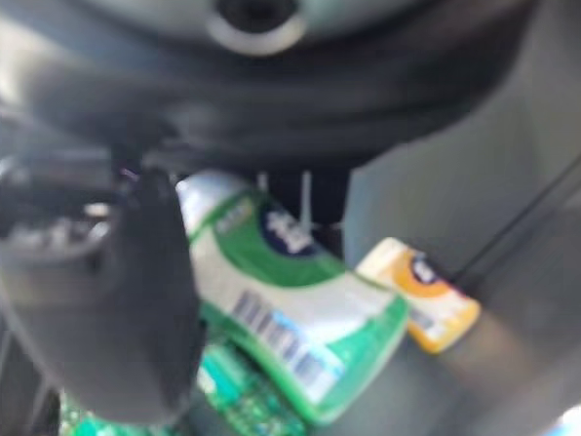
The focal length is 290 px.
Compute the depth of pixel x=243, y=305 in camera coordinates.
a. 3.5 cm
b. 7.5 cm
b
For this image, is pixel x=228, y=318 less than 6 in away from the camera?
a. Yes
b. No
a
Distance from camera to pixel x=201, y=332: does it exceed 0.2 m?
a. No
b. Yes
a
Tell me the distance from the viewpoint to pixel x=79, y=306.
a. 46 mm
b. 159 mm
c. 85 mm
a
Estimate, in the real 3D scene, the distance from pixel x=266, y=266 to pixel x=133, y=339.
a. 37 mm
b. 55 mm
a
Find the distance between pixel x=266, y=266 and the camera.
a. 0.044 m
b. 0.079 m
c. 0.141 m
b
